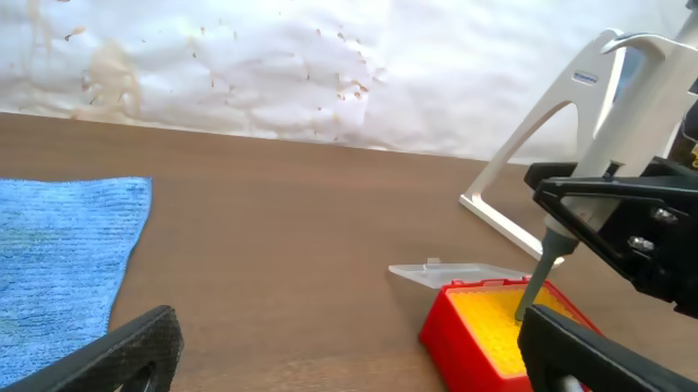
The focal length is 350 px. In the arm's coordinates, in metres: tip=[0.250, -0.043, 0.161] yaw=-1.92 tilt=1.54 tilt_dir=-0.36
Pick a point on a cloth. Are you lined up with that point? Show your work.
Cloth: pixel (55, 250)
Where the gripper would land, going straight down: below the picture
Offset right in the picture ≈ -0.220 m
Offset up in the picture ≈ 0.152 m
Picture right, in the arm's axes = (cos(yaw), sin(yaw)) = (cos(-1.92), sin(-1.92)) = (-0.342, -0.940)
Picture up, in the arm's axes = (-sin(yaw), cos(yaw)) = (0.940, -0.342)
Move = offset right · picture right + offset up · picture up = -0.220 · (-0.342, -0.940) + 0.152 · (0.940, -0.342) = (0.218, 0.155) m
Target = tip + move = (0.250, -0.043) + (0.218, 0.155) = (0.468, 0.112) m
Distance to move = √(0.218² + 0.155²) = 0.267 m
Lined up (within 0.02 m)? 0.267 ≥ 0.02, so no
